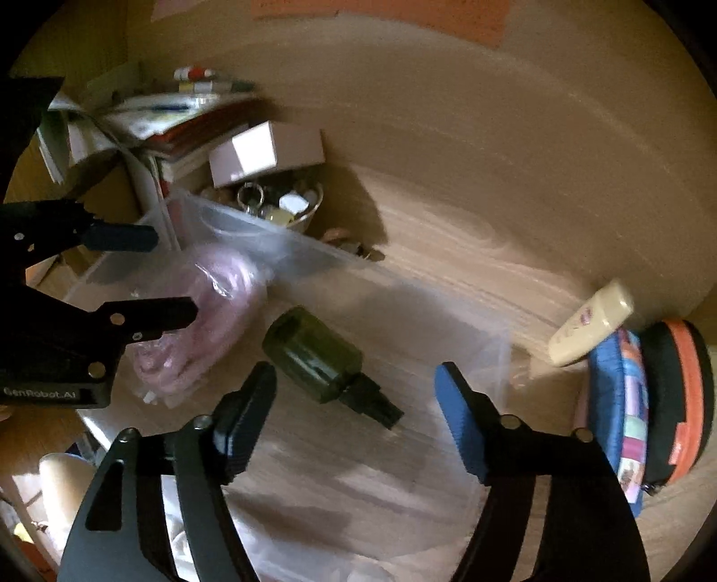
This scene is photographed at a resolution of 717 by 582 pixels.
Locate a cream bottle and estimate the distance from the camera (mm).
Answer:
(591, 323), 168 mm

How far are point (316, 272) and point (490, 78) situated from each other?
0.603ft

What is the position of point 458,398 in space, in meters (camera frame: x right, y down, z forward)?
(0.038, 0.036, 0.091)

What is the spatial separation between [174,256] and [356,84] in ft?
0.672

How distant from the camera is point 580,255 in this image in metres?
0.180

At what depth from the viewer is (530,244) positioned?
0.201 meters

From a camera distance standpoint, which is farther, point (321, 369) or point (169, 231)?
point (169, 231)

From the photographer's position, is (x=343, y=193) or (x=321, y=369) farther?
(x=343, y=193)

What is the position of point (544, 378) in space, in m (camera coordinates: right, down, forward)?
(0.176, 0.075, 0.205)

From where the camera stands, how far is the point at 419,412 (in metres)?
0.180

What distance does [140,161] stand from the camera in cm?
16.0

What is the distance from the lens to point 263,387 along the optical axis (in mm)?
97

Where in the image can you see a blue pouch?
(618, 403)

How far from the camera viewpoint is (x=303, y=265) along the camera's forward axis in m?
0.178

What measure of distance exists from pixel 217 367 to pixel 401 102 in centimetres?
23.7

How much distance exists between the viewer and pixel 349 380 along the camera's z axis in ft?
0.512

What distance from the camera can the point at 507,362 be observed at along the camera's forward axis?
0.420 ft

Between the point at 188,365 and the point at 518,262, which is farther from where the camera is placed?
the point at 518,262

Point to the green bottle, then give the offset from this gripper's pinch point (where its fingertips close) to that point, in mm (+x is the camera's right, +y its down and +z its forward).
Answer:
(313, 353), offset (-25, -4, 27)

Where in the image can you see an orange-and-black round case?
(681, 394)

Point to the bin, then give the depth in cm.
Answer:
(403,286), 15.2 cm

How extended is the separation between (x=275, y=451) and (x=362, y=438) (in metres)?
0.057

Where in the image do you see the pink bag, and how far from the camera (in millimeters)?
(210, 313), 176 millimeters
